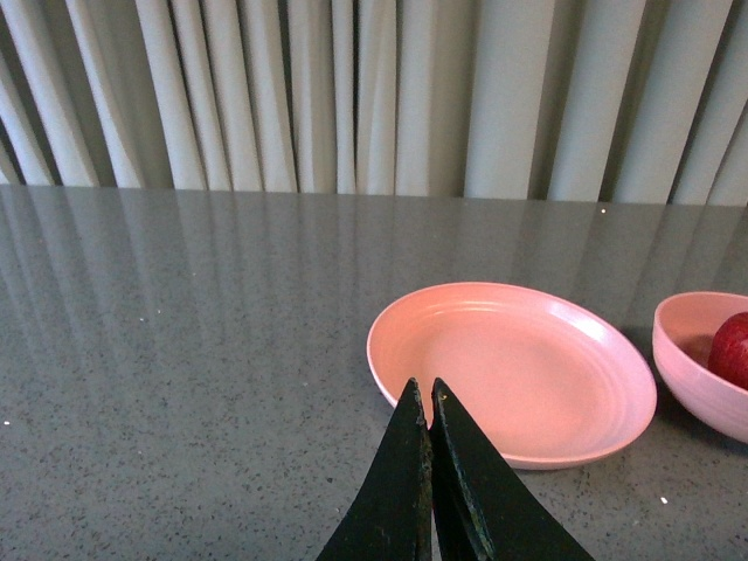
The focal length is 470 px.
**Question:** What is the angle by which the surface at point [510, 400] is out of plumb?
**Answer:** 89 deg

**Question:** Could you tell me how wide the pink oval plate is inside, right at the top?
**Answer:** 7.3 inches

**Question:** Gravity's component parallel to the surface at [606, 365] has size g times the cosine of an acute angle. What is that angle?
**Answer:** 54 deg

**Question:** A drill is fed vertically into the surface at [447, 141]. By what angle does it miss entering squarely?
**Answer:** 87 deg

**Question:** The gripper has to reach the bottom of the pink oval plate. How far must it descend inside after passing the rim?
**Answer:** 0.9 inches

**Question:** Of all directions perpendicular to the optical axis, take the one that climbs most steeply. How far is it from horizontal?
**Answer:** 62 deg

